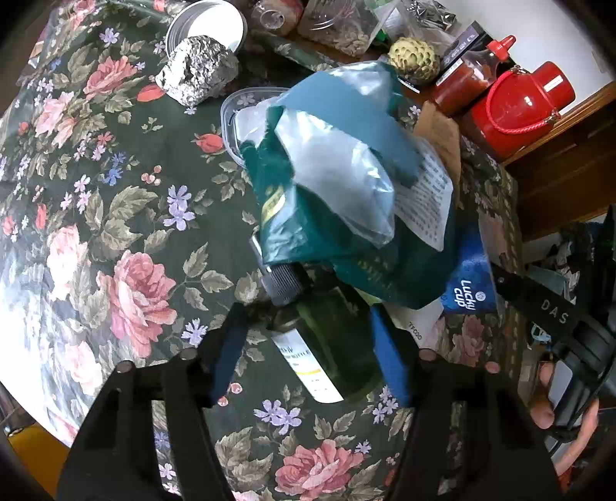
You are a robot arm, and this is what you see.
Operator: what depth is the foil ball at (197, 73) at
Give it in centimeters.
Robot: 10.8 cm
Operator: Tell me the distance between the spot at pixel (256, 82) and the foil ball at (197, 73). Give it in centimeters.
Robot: 6.5 cm
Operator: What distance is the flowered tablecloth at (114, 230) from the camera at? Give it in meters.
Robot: 0.106 m
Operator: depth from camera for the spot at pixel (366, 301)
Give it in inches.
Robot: 4.6 in
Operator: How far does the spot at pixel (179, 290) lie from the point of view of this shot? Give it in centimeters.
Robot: 11.2 cm
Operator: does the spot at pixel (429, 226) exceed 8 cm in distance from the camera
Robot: yes
